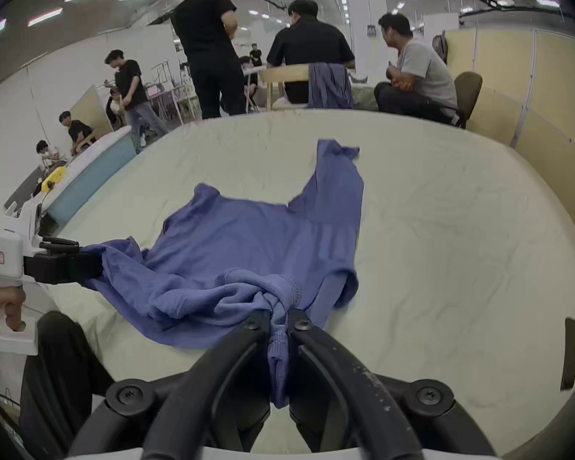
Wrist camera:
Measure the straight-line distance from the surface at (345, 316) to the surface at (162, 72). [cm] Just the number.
596.9
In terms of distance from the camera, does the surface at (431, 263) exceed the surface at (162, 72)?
No
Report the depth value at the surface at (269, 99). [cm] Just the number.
124.9
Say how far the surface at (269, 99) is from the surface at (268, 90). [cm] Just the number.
7.2
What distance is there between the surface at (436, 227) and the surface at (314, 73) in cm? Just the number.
103.1
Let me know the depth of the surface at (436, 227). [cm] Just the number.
31.9
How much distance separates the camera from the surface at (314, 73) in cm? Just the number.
89.4
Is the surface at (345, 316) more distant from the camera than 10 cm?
Yes
